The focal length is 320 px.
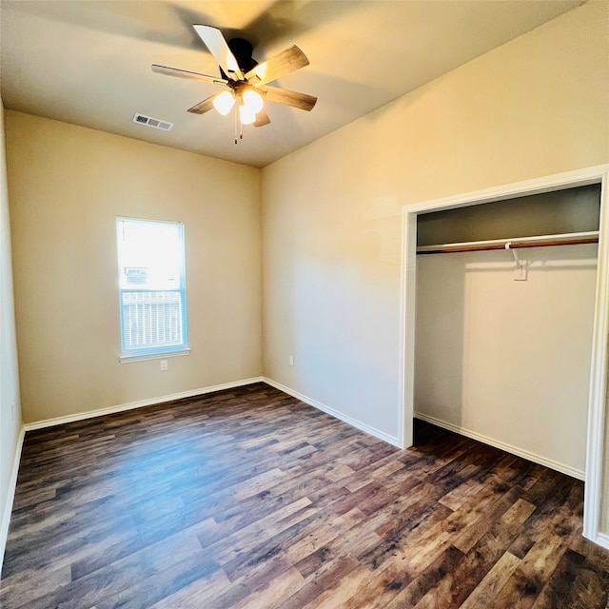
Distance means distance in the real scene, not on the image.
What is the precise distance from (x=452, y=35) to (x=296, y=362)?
11.2 feet

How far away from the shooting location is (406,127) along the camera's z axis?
277cm

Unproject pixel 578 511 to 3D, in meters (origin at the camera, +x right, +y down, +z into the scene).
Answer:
(1.77, 1.34, 2.09)

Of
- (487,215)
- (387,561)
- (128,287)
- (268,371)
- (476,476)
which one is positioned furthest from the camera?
(268,371)

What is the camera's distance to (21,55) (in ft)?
7.36

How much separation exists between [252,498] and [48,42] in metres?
3.35

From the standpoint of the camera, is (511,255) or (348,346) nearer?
(511,255)

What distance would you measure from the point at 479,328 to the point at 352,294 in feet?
4.03

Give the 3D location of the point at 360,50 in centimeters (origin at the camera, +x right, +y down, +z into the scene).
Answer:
(38, -173, 221)

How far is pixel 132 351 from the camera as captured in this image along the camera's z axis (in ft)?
12.6

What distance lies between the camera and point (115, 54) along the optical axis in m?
2.25

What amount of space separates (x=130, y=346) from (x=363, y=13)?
12.4 feet

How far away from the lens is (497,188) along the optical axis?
2.26 m

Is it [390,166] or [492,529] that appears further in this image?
[390,166]

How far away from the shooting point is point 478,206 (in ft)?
10.2

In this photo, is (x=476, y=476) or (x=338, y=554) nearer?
(x=338, y=554)

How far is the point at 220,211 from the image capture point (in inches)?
171

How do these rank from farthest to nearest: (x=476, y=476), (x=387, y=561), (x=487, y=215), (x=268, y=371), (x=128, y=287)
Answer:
(x=268, y=371), (x=128, y=287), (x=487, y=215), (x=476, y=476), (x=387, y=561)

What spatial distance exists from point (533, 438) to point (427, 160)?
2466mm

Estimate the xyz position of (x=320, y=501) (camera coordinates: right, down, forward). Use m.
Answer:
(0.11, 1.36, 2.23)

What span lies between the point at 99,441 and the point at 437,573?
2963 millimetres

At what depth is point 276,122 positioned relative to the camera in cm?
320

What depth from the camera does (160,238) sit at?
3.96 metres
